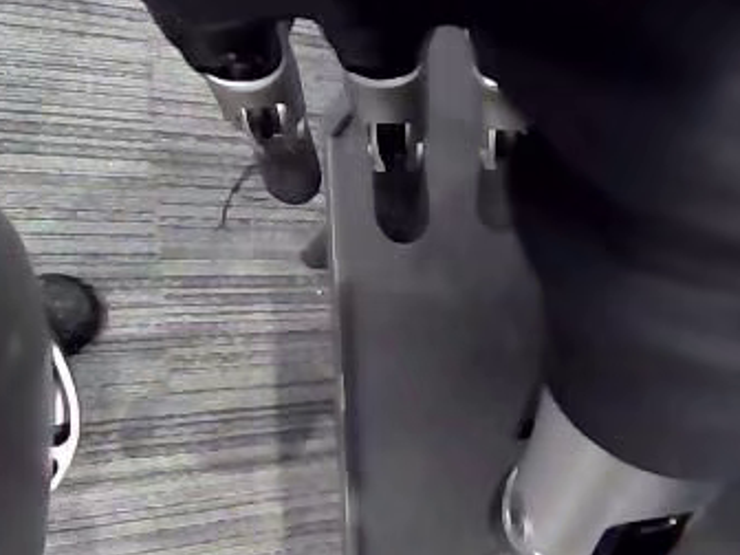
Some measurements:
Input: What is the direct line distance between the spot at <719, 186> and the spot at <188, 410>? Report lengths in inches. Answer in JSON.
Output: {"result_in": 23.4}
Input: what depth is the spot at <719, 186> at
Report lengths in inches. Answer in JSON.
Output: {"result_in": 2.1}
Input: Which of these is closer to the viewer: the spot at <241, 316> or the spot at <234, 42>? Answer in JSON.
Output: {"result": "spot at <234, 42>"}
Input: Find the distance between the spot at <188, 410> and the camera. Report lengths in inches. Answer in JSON.
Output: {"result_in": 23.8}
